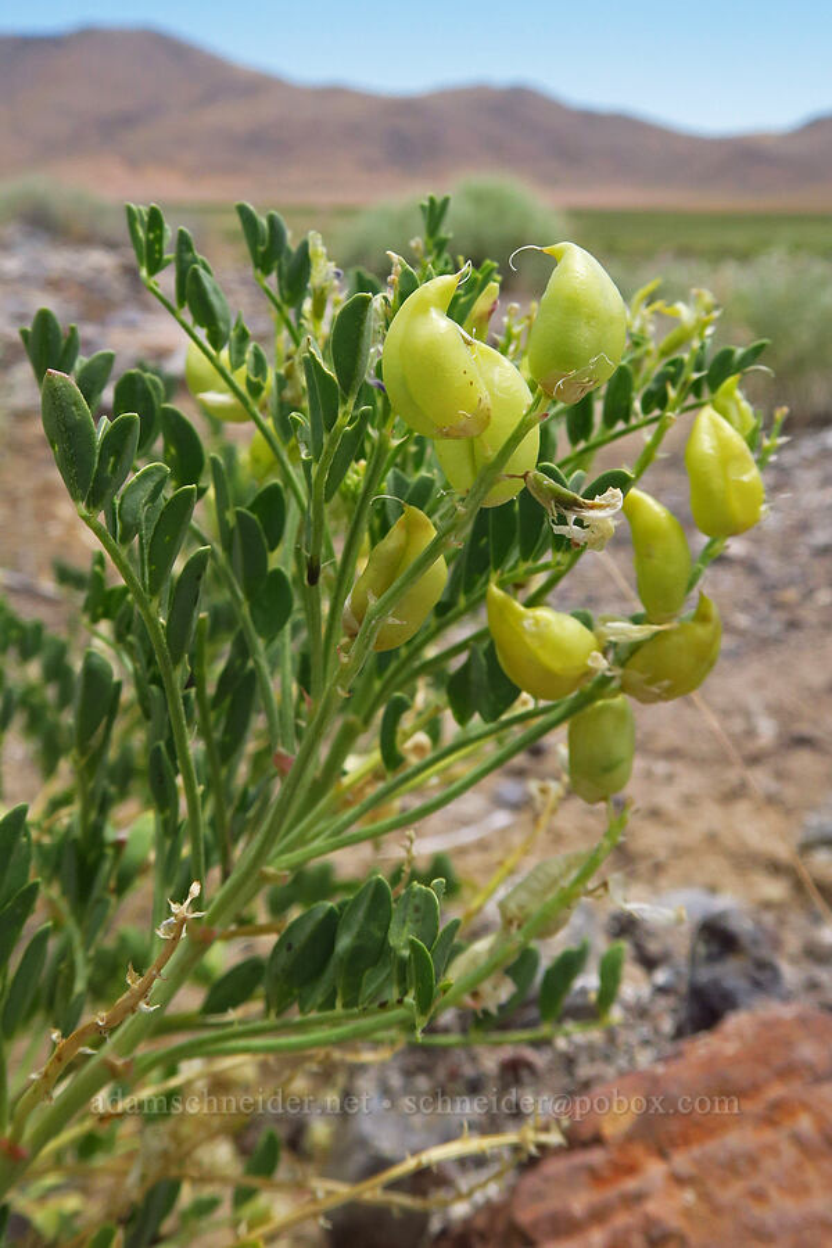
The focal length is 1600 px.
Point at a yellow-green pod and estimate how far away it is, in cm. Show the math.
Position in the image: (495, 434)
Endpoints: (483, 505), (504, 355)
Size in the image = √((504 - 483)² + (505 - 355)²) = 151 px
Real size ≈ 2.0 cm
Depth = focal length · real size / size in the image = 1600 · 2.0 / 151 = 21.2 cm
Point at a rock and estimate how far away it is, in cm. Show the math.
Position in the image: (728, 969)
Endpoints: (688, 1033), (753, 921)
Size in the image = √((753 - 688)² + (1033 - 921)²) = 129 px
Real size ≈ 3.1 cm
Depth = focal length · real size / size in the image = 1600 · 3.1 / 129 = 38.4 cm
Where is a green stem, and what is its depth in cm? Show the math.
Position in the image: (168, 688)
Endpoints: (79, 508), (204, 882)
Size in the image = √((204 - 79)² + (882 - 508)²) = 394 px
Real size ≈ 5.5 cm
Depth = focal length · real size / size in the image = 1600 · 5.5 / 394 = 22.3 cm
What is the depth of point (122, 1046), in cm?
25.3
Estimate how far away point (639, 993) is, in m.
0.417
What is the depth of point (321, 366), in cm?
20.1
